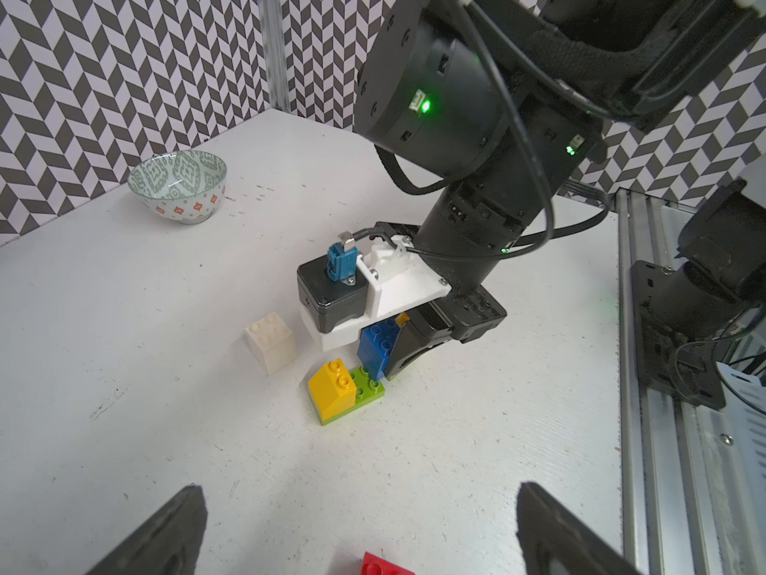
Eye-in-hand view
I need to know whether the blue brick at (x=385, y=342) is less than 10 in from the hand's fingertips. yes
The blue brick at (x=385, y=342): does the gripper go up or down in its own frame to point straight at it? down
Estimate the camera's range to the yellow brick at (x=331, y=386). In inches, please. 10 in
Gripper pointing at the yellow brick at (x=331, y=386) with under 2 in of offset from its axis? no
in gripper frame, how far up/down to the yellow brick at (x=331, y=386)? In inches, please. down 3 in
